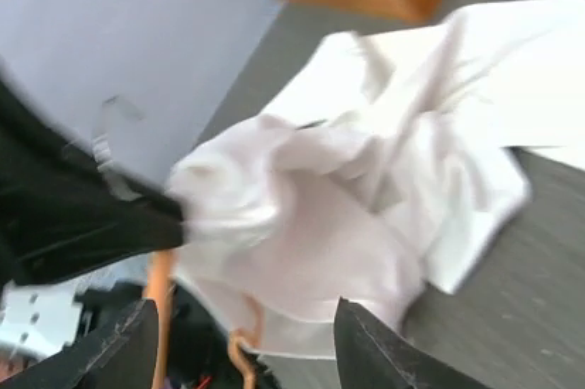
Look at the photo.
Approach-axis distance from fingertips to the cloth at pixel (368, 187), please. 21.0 centimeters
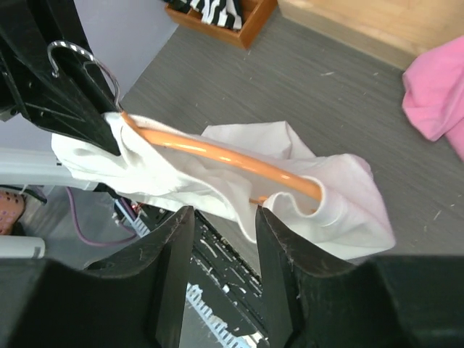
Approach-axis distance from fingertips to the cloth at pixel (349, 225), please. 3.8 centimeters
